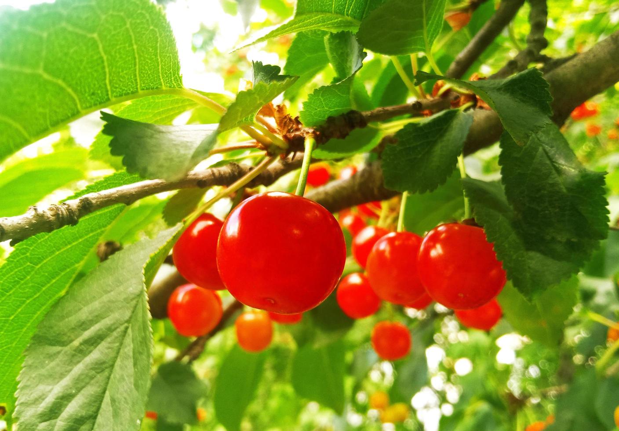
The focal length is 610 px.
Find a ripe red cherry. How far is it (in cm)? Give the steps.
Pixel: (280, 253)
Edges: (218, 244), (344, 261)
Span in the image = √((344 - 218)² + (261 - 244)²) = 127 px
True span ≈ 2.3 cm
Depth = focal length × true span / span in the image = 610 × 2.3 / 127 = 11.0 cm
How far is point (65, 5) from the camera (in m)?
0.091
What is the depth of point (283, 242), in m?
0.107
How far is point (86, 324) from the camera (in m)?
0.114
